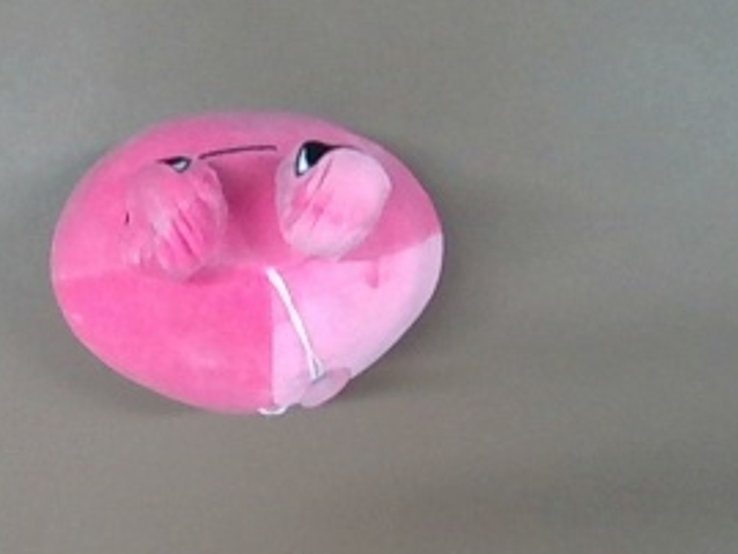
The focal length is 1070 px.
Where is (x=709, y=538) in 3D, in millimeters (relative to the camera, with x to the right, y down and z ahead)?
(199, 156, 645)

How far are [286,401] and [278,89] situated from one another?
190 millimetres

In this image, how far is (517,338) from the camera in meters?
0.63

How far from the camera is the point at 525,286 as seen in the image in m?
0.62

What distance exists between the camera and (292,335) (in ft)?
1.57

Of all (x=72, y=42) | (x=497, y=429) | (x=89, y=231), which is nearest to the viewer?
(x=89, y=231)

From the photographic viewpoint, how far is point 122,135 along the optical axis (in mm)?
595

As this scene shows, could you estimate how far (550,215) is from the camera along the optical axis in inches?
24.58

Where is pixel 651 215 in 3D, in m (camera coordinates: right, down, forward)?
(0.154, -0.032, 0.630)

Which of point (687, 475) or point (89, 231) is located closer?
point (89, 231)

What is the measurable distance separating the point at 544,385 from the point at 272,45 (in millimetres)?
245

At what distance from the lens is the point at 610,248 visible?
2.064ft

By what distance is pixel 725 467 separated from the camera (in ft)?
2.11

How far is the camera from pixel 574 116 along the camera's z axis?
623mm

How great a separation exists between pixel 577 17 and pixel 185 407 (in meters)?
0.30

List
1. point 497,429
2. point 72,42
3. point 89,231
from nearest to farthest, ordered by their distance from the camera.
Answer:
point 89,231 → point 72,42 → point 497,429

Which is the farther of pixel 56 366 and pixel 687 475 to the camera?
pixel 687 475

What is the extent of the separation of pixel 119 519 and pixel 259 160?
0.26m

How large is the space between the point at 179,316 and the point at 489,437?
0.756 feet

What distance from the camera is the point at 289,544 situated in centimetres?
61.7

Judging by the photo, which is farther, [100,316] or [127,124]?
[127,124]

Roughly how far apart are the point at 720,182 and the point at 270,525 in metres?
0.32

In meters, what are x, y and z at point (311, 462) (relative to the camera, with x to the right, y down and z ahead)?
(-0.034, 0.108, 0.616)
